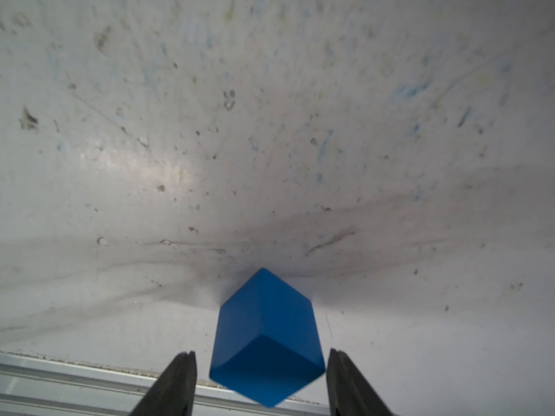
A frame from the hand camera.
the blue cube @ (267, 341) width (real):
2 inches.
depth of the blue cube @ (267, 341):
3 inches.
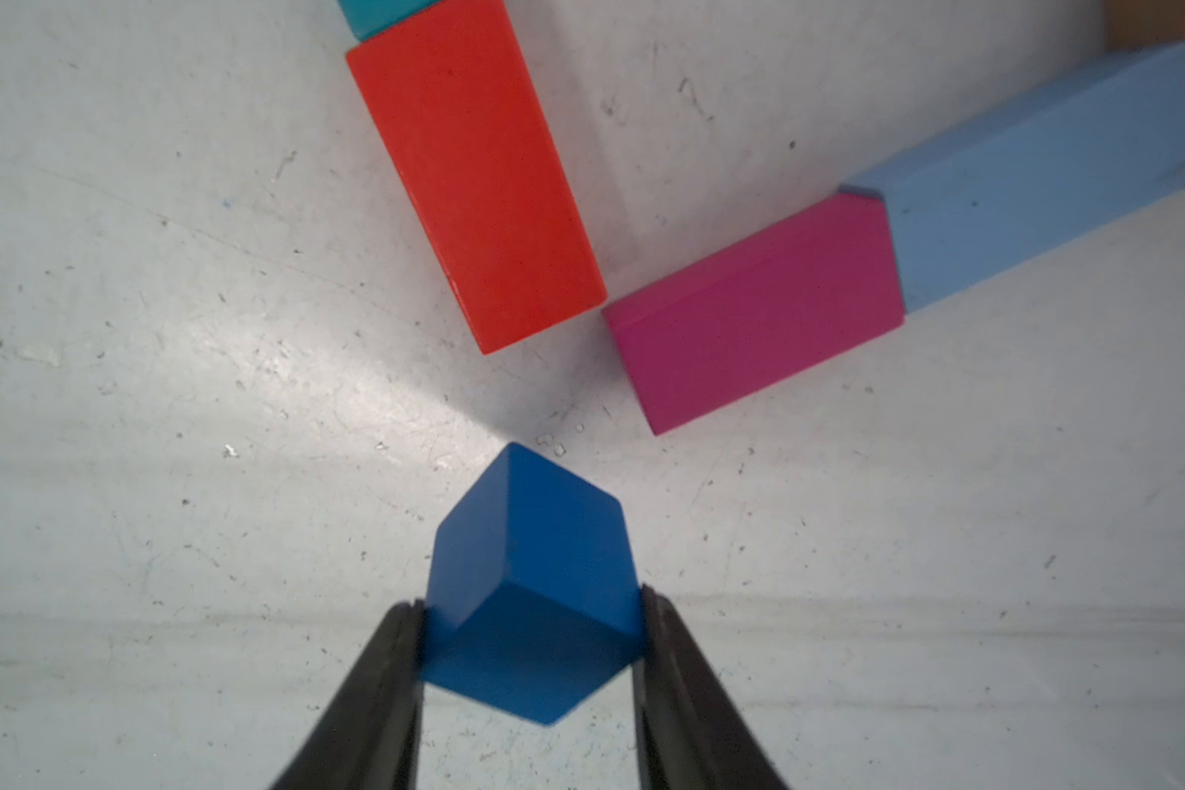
depth of the blue cube @ (531, 560):
3 inches.
